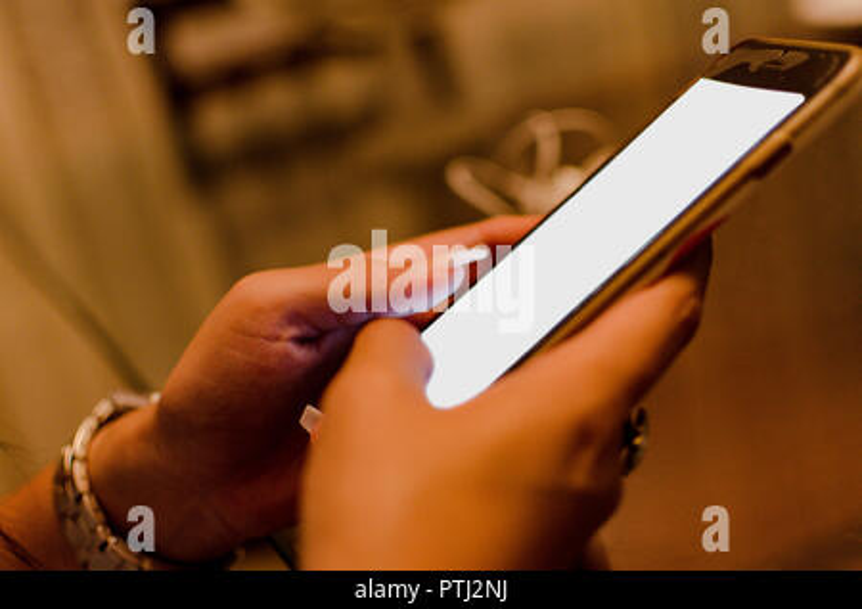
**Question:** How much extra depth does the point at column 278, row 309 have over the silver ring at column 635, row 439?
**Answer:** Approximately 68 millimetres.

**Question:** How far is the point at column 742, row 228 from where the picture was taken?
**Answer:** Approximately 359 millimetres.

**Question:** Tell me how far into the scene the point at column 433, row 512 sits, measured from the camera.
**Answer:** Approximately 260 millimetres.

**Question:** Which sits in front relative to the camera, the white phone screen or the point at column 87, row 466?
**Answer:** The white phone screen.

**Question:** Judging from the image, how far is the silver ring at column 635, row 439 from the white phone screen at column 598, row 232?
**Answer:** Approximately 62 millimetres.

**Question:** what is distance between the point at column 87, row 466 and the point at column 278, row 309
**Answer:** Approximately 86 millimetres.

